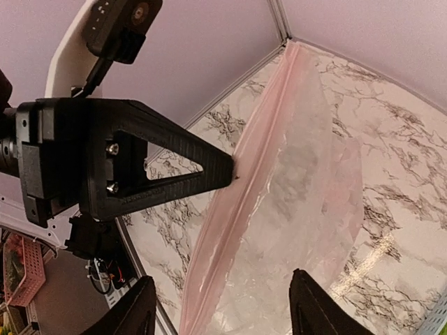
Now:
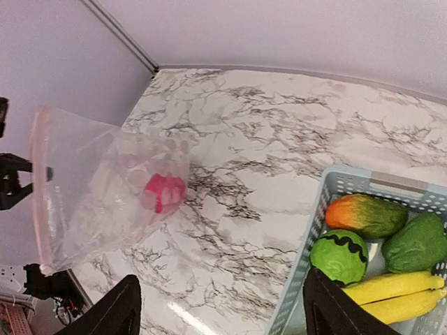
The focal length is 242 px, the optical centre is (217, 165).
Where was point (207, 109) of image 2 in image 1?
[361, 114]
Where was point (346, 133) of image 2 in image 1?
out of view
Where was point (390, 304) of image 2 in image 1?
out of view
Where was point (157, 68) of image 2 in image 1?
[290, 37]
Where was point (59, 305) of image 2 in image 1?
[98, 265]
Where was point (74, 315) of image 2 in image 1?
[116, 286]
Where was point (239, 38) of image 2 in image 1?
[415, 57]
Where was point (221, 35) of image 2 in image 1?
[398, 44]
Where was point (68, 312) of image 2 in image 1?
[110, 281]
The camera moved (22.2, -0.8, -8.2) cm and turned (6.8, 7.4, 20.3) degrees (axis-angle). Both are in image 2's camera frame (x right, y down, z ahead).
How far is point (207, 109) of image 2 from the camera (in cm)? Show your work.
Match in image 1: (361, 114)
Lens distortion: too large to triangulate
Estimated depth ≈ 57.0 cm
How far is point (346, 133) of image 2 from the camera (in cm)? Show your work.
Match in image 1: out of view, so can't triangulate
Estimated depth ≈ 38.2 cm
